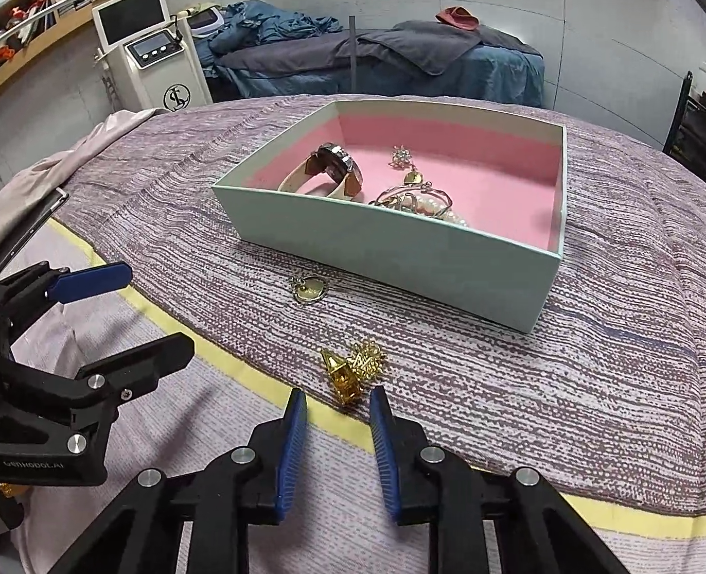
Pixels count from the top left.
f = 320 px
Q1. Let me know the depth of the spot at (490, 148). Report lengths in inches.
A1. Estimated at 8.2 inches.

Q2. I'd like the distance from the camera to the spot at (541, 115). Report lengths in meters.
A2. I'd say 0.285 meters.

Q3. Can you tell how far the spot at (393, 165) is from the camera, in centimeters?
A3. Around 24.1 centimeters.

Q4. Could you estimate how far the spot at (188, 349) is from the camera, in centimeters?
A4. Depth: 11.9 centimeters.

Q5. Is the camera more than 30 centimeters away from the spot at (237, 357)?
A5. no

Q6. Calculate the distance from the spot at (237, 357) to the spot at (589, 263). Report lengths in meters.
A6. Just about 0.203 meters.

